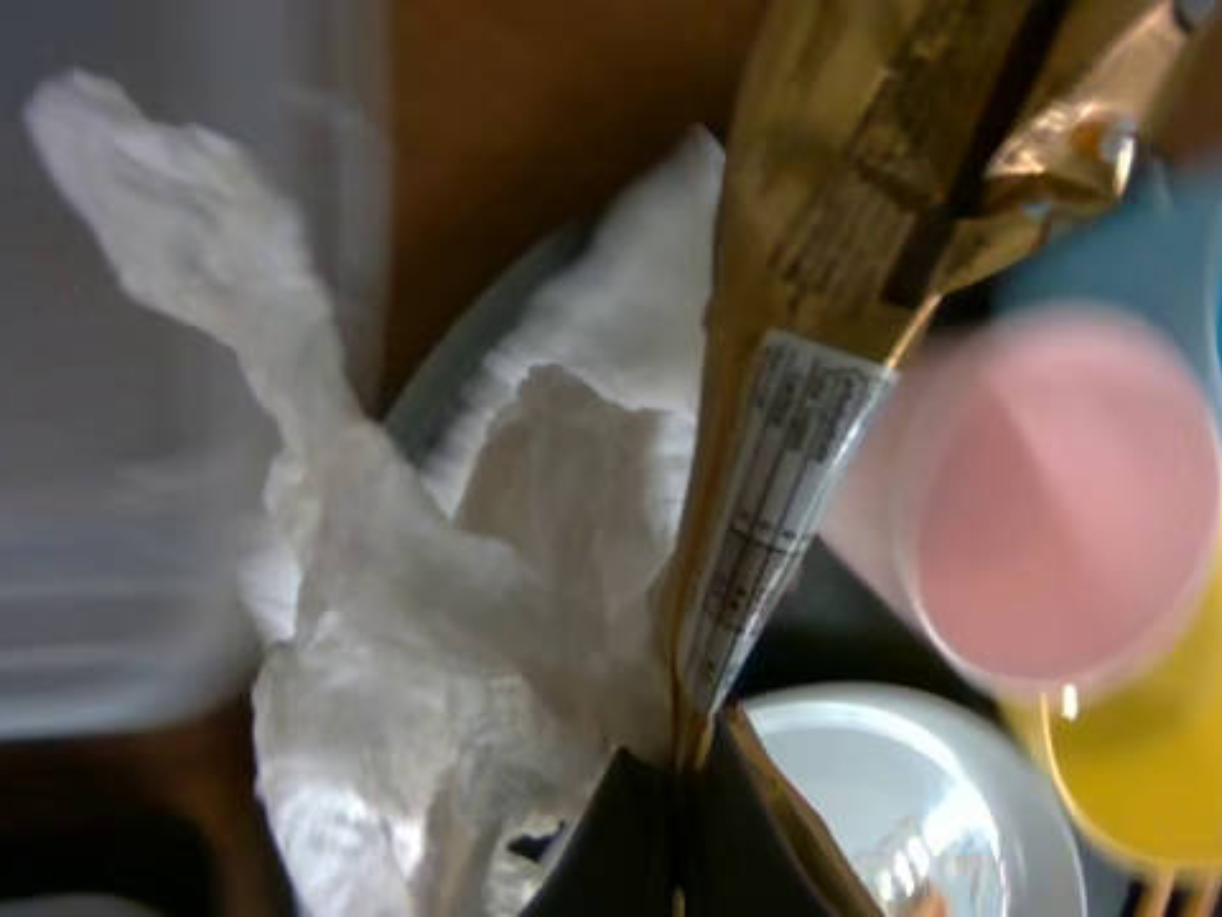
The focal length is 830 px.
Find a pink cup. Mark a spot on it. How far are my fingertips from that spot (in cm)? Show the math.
Where the fingertips would meet: at (679, 753), depth ≈ 9.5 cm
Pink cup: at (1027, 513), depth ≈ 17.3 cm
Ahead = object depth − fingertip depth = 17.3 − 9.5 = 7.8 cm
Right of the fingertips ≈ 7.2 cm
Down from the fingertips ≈ -2.3 cm
Straight-line distance = √(ahead² + right² + down²) = √(7.8² + 7.2² + (-2.3)²) = 10.9 cm
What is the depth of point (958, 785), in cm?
26.5
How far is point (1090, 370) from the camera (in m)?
0.170
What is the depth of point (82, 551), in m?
0.198
